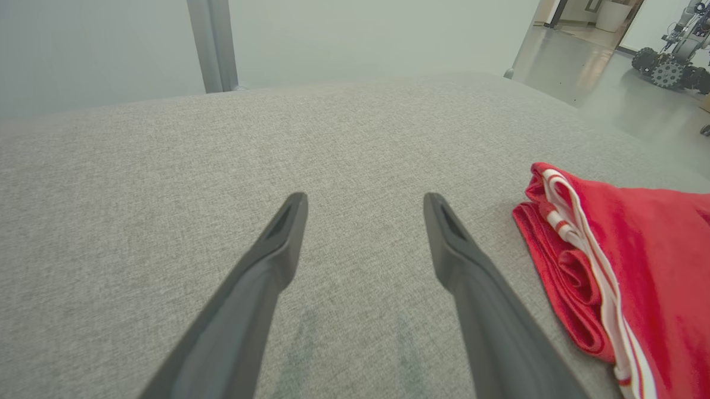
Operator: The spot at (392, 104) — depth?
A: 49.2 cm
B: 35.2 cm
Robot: B
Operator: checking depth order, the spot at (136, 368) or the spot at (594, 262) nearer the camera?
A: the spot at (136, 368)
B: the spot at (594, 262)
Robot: A
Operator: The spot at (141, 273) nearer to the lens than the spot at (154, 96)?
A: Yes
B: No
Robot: A
